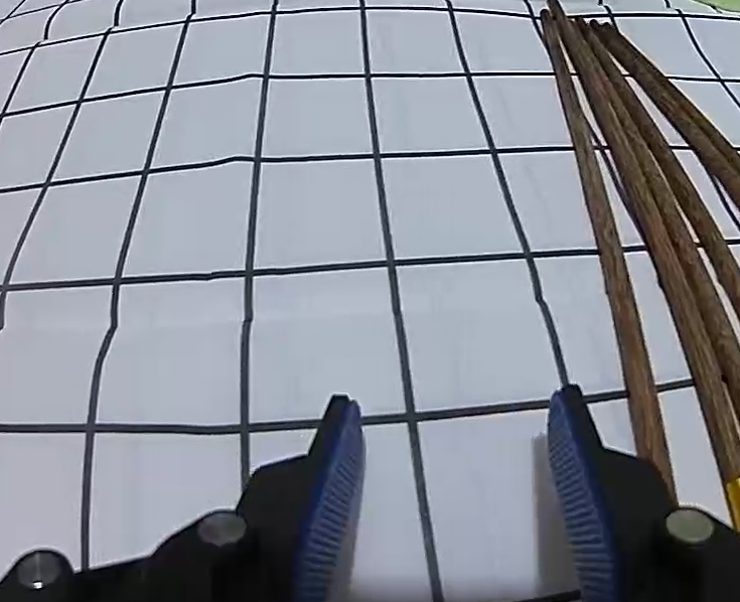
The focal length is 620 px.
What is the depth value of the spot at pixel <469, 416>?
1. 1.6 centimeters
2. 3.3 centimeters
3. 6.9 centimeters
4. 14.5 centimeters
4

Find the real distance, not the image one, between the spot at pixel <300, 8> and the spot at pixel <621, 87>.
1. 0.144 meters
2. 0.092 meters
1

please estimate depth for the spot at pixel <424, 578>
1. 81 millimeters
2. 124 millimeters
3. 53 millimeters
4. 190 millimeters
2

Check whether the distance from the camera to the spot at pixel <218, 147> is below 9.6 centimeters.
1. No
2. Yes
1

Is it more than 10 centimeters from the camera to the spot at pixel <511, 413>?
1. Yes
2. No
1

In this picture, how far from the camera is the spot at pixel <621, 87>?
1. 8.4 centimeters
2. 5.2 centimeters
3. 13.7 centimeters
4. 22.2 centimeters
4

